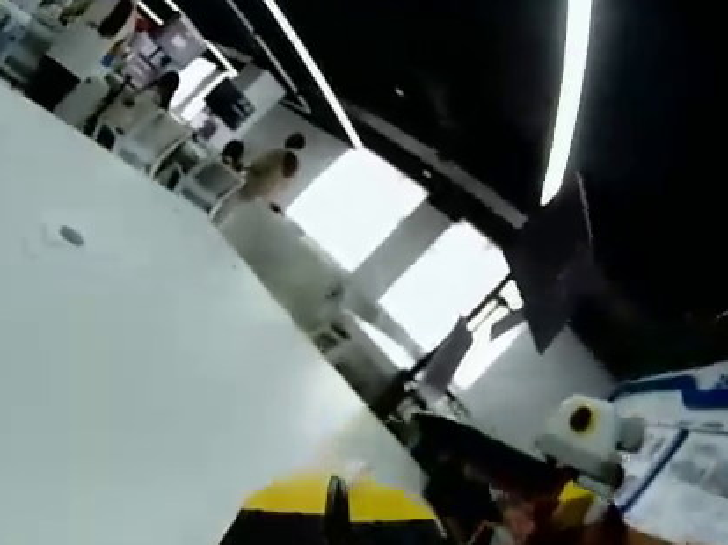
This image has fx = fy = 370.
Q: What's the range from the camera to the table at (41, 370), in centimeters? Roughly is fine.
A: Roughly 19 cm from the viewpoint.
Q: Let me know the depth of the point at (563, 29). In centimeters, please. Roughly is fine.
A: Maybe 132 cm.
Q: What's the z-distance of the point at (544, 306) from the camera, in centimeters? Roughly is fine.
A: Around 110 cm.
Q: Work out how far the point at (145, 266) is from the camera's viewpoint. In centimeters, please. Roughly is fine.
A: It's roughly 50 cm from the lens.
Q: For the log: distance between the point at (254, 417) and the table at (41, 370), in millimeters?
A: Approximately 272 mm.
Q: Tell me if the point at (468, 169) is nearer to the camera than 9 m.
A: yes
